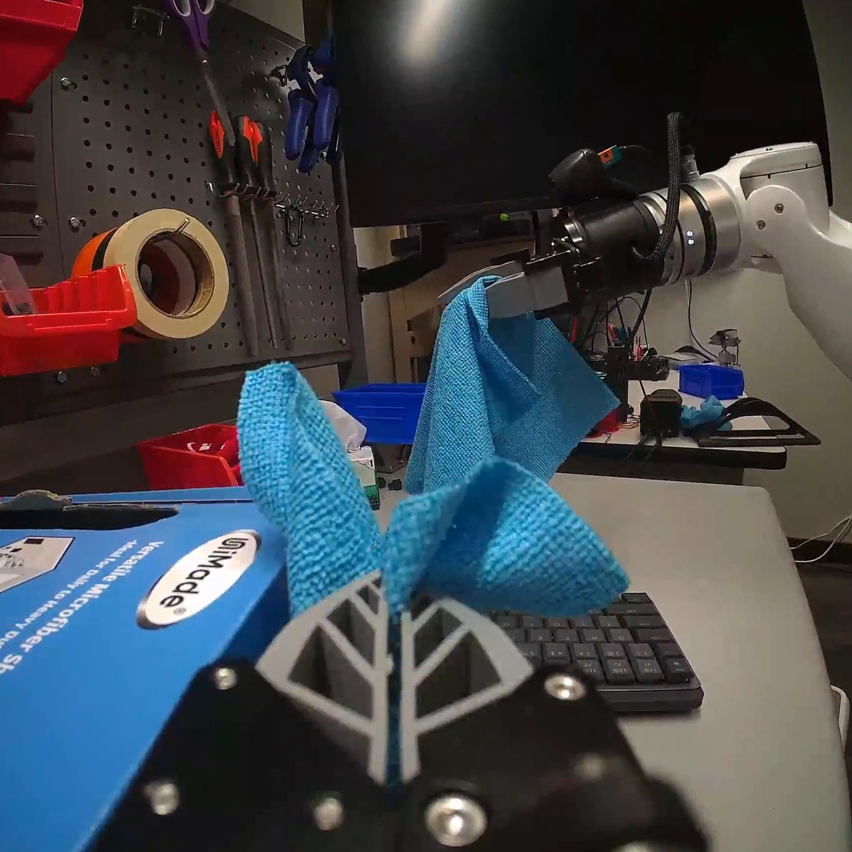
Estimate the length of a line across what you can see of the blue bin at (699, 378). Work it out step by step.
Real span: about 17.3 cm
Edges: (679, 378), (743, 384)
Span in pixels = sqrt((743 - 679)^2 + (384 - 378)^2) = 64 px
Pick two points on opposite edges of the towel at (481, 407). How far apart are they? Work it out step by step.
Real span: about 13.1 cm
Edges: (431, 361), (553, 473)
Span in pixels = sqrt((553 - 431)^2 + (473 - 361)^2) = 166 px
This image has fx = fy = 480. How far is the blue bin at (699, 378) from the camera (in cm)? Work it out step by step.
Depth = focal length * real span / span in pixels = 480 * 17.3 / 64 = 129.8 cm
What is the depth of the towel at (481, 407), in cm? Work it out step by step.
Depth = focal length * real span / span in pixels = 480 * 13.1 / 166 = 37.9 cm
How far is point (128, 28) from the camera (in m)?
0.438
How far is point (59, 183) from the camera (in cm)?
41.5
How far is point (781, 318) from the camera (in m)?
1.813
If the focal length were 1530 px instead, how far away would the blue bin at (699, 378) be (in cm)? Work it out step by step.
Depth = focal length * real span / span in pixels = 1530 * 17.3 / 64 = 413.6 cm
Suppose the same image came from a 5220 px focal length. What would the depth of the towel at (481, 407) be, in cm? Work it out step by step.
Depth = focal length * real span / span in pixels = 5220 * 13.1 / 166 = 411.9 cm
